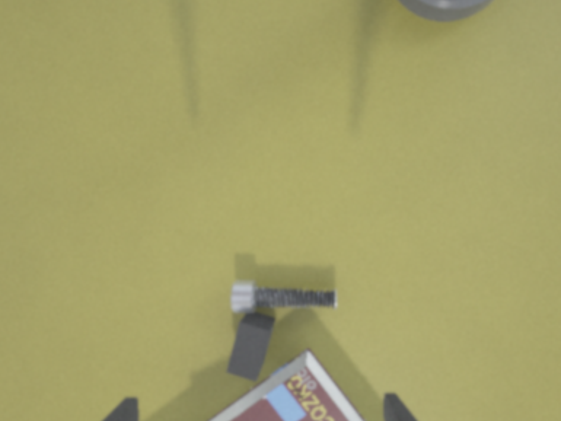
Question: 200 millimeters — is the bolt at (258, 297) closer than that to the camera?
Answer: nope

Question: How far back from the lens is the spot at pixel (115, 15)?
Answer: 299 millimeters

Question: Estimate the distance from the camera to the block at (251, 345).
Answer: 250 millimeters

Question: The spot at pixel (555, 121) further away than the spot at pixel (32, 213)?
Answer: nope

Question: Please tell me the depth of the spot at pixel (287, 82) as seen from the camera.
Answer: 282 millimeters

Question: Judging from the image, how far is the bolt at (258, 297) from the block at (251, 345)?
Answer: 34 millimeters

